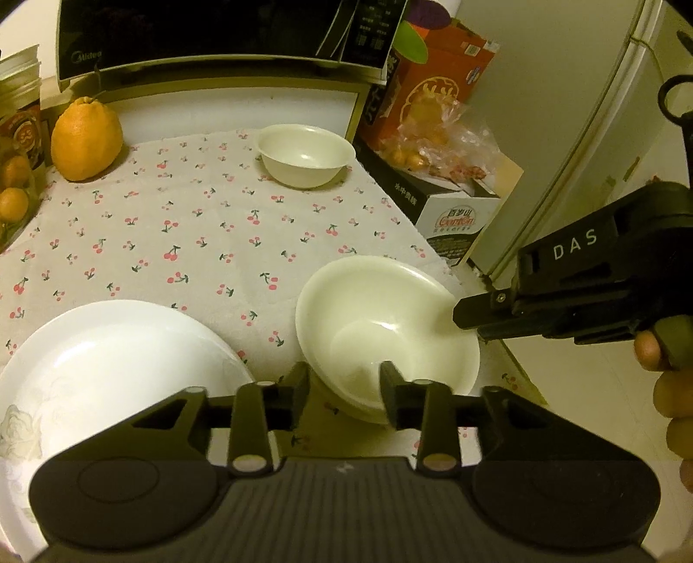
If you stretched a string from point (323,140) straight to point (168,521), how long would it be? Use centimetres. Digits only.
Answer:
39.1
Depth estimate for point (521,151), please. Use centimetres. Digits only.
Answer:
59.5
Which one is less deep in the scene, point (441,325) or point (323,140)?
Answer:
point (441,325)
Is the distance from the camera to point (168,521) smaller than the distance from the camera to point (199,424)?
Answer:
Yes
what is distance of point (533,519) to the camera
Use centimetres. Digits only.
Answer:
3.8
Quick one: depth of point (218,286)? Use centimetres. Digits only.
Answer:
22.7
